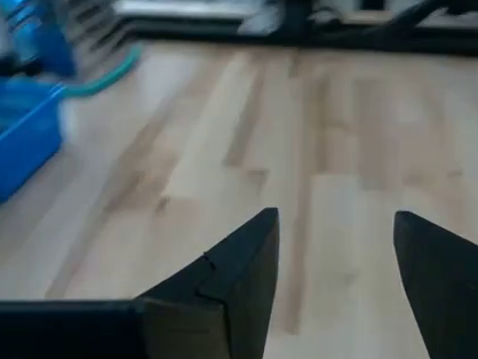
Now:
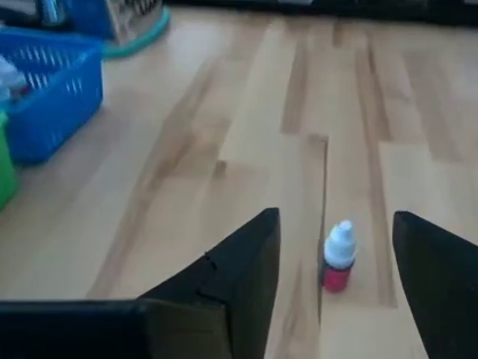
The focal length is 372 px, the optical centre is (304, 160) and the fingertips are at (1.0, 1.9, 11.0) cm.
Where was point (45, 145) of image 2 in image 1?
[5, 186]
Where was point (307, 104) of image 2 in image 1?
[253, 138]
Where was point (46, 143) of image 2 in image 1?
[5, 184]
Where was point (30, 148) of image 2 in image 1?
out of view
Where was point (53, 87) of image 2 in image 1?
[10, 133]
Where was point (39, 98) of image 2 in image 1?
out of view
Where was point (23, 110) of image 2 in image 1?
out of view
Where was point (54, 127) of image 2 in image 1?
[13, 169]
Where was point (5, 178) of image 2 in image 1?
out of view
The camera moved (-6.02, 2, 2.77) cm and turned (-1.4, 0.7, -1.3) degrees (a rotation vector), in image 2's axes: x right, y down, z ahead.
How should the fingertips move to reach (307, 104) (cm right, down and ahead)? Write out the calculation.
Match in image 1: (253, 138)
Lens distortion: small
Without the rotation = (253, 138) rotated by (1.4, -0.7, 1.3) degrees = (249, 128)
Disparity in x = 249 - 307 = -58 px
Pixels from centre = 249 - 304 = -55 px
Depth = (focal length × move right - pixels from centre × move ahead) / disparity = (372 × (-6.02) - (-55) × 2.77) / (-58) = (-2239.44 - (-152.35)) / (-58) = -2087.09 / (-58) = 36.0 cm
Right of the camera = (x - centre x) × depth / focal length = (307 - 304) × 36.0 / 372 = 0.3 cm
Down from the camera = (y - centre y) × depth / focal length = (104 - 160) × 36.0 / 372 = -5.4 cm
Offset = (right, down, depth) - fingertips = (0.3, -5.4, 36.0) - (1.0, 1.9, 11.0) = (-0.7, -7.3, 25.0) cm
Is that point where the fingertips would close? no
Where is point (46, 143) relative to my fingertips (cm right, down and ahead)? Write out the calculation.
Match in image 1: (5, 184)
Lens distortion: small
Without the rotation = (5, 184) rotated by (1.4, -0.7, 1.3) degrees = (-3, 168)
Disparity in x = -3 - 46 = -49 px
Pixels from centre = -3 - 304 = -307 px
Depth = (focal length × move right - pixels from centre × move ahead) / disparity = (372 × (-6.02) - (-307) × 2.77) / (-49) = (-2239.44 - (-850.39)) / (-49) = -1389.05 / (-49) = 28.3 cm
Right of the camera ≈ -19.8 cm
Down from the camera ≈ -1.3 cm
Offset = (right, down, depth) - fingertips = (-19.8, -1.3, 28.3) - (1.0, 1.9, 11.0) = (-20.8, -3.2, 17.3) cm
Is that point where the fingertips would close? no
